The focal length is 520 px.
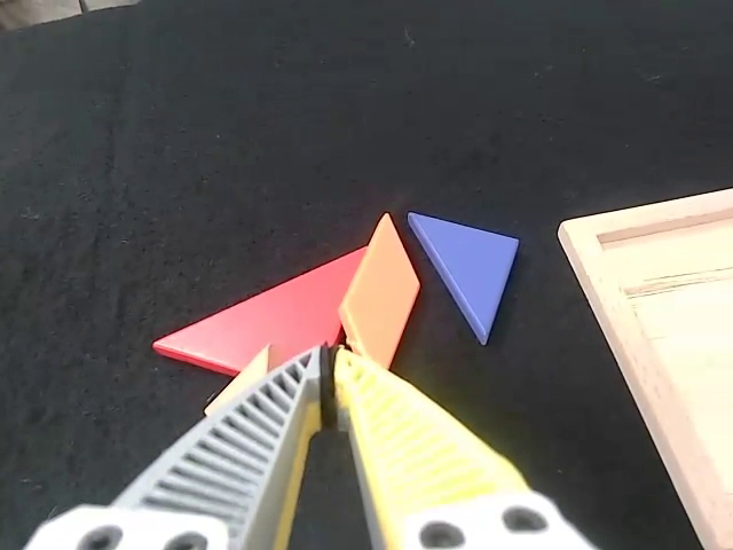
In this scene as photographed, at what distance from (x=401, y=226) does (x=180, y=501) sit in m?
0.159

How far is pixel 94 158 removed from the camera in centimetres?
26.3

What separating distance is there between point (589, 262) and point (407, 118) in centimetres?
11.4

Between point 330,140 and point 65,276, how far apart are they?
13.4 cm

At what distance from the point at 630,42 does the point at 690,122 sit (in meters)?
0.062

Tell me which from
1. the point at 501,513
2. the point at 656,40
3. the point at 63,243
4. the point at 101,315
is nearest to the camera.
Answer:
the point at 501,513

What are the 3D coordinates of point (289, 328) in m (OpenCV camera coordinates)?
(-0.024, 0.022, 0.196)

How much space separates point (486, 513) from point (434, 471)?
1.5cm

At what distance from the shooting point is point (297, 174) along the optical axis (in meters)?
0.244

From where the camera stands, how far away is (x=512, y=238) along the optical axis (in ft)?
0.693

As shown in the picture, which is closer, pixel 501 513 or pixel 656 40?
pixel 501 513

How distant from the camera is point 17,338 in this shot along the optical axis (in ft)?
0.692

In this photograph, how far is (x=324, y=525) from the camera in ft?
0.535

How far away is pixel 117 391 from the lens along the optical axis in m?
0.194

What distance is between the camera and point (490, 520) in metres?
0.074

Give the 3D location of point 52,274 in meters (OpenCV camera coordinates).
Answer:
(-0.131, 0.003, 0.227)

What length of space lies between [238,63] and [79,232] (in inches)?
5.08

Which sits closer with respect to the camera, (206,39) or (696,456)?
(696,456)

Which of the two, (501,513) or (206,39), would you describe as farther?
(206,39)

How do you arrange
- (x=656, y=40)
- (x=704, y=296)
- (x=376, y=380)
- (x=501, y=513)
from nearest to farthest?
(x=501, y=513)
(x=376, y=380)
(x=704, y=296)
(x=656, y=40)

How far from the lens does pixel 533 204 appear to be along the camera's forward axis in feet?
0.729

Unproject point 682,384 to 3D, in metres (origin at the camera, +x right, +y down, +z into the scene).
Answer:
(0.107, 0.038, 0.170)

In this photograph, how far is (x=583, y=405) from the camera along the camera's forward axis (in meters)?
0.175
